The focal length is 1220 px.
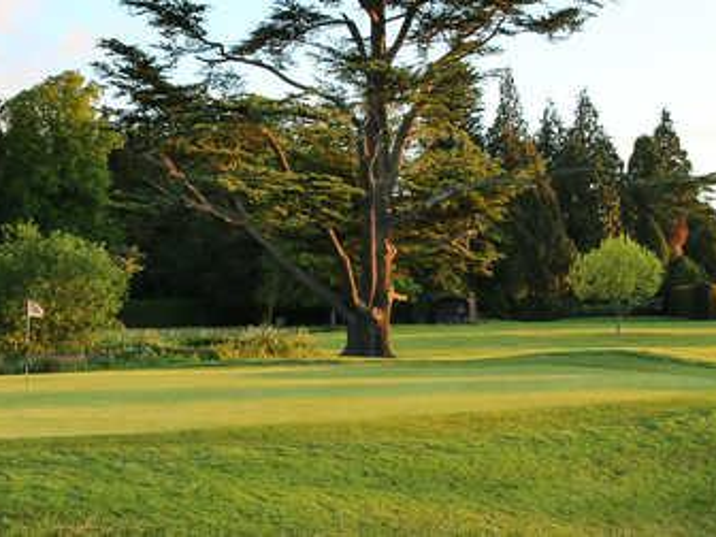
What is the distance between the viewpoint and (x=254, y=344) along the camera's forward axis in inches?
1236

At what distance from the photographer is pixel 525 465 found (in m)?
10.7

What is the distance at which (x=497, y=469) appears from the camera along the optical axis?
1048cm

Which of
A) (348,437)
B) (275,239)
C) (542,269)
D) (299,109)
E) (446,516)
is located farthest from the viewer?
(542,269)

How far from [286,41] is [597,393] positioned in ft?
59.8

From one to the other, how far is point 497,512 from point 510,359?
16135 millimetres

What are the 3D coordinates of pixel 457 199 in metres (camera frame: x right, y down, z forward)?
(2.65, -1.85, 32.55)

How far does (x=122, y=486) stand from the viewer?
9.04 meters

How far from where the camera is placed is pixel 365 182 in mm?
32249

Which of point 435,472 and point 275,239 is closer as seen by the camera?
point 435,472

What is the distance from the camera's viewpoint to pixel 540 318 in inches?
2960

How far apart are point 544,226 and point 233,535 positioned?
68138 mm

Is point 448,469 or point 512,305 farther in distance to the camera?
point 512,305

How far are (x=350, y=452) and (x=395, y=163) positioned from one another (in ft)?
71.8

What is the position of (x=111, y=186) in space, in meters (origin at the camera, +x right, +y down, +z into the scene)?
(-12.62, -4.21, 62.47)

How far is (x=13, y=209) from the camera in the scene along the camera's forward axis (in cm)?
5975

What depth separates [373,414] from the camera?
12163 millimetres

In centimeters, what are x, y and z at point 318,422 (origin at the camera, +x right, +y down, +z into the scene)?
(-37, 145, 1139)

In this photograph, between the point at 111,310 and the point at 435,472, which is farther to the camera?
the point at 111,310

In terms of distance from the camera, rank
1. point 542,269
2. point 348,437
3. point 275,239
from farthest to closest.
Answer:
1. point 542,269
2. point 275,239
3. point 348,437

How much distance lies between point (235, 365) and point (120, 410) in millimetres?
11642

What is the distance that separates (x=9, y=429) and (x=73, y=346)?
18.7 meters

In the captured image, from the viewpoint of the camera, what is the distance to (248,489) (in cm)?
932
